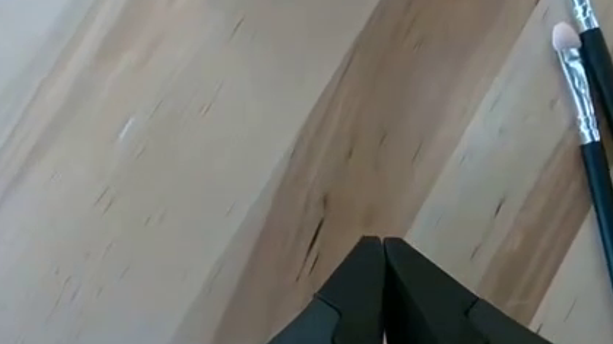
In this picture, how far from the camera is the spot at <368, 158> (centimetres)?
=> 14.1 cm.
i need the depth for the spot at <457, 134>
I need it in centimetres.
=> 14.0 cm.
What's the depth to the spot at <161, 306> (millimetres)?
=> 139 mm.
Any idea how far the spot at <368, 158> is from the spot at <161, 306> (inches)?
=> 2.9 in.
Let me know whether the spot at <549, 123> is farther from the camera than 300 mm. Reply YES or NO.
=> NO.
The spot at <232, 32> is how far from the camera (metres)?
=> 0.151 m.
